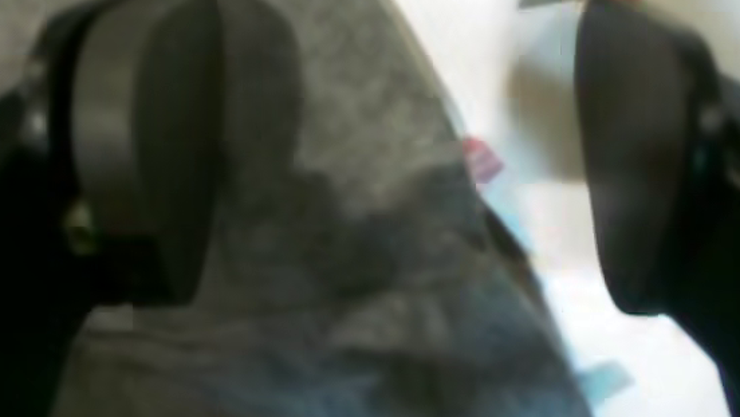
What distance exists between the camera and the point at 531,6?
111mm

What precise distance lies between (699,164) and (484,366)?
0.052 meters

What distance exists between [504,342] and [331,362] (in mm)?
27

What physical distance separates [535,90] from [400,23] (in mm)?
25

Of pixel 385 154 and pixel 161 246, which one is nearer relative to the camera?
pixel 161 246

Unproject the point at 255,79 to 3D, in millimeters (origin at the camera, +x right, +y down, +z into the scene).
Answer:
(-17, -19, 106)

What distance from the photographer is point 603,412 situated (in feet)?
0.423

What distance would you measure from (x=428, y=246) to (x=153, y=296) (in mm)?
41

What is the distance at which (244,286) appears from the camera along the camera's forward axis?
11.7cm

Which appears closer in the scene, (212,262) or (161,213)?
(161,213)

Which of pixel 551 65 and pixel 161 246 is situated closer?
pixel 161 246

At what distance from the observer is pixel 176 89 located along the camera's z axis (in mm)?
89

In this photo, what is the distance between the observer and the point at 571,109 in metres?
0.116

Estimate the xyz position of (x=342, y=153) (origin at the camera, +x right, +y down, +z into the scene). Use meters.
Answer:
(-0.004, -0.008, 0.108)

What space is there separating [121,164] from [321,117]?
0.116 ft

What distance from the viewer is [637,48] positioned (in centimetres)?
8.5

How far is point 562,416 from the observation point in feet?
0.403

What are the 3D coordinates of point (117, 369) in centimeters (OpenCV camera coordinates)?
(-4.1, 2.5, 12.5)

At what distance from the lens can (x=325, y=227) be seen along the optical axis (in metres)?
0.112

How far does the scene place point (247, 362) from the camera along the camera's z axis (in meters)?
0.122
